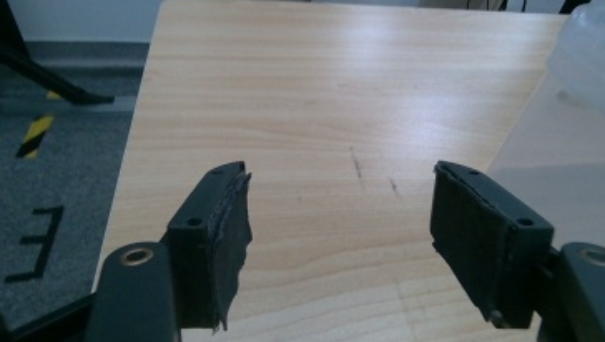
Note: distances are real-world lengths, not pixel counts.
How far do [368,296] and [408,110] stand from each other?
0.560 ft

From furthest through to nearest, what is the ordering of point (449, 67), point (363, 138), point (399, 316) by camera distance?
1. point (449, 67)
2. point (363, 138)
3. point (399, 316)

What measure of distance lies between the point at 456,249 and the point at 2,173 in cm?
119.7

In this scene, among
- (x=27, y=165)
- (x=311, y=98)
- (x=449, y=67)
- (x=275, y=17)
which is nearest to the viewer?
(x=311, y=98)

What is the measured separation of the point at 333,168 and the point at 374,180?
0.092 ft

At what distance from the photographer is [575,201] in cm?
17.6

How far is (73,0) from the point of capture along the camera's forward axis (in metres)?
1.20

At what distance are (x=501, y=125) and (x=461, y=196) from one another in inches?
9.71

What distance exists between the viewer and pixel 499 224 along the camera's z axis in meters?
0.07

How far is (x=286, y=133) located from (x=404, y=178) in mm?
88

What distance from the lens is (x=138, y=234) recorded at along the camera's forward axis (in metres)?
0.19

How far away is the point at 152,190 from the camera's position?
21.2cm

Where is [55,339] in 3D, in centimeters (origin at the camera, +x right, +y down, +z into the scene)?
(-4.2, 2.9, 6.1)

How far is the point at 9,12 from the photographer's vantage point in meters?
1.07

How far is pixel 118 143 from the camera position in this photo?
3.475 feet

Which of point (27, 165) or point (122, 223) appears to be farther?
point (27, 165)

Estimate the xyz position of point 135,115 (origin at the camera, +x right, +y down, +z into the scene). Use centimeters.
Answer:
(-11.9, -4.0, 25.7)

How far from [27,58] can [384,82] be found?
1.17 m

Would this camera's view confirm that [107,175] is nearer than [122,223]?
No

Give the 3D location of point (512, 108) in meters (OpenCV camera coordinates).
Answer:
(0.185, -0.055, 0.315)

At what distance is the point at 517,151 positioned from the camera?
0.682 feet

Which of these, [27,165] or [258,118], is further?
[27,165]

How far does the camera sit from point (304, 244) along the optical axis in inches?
7.75
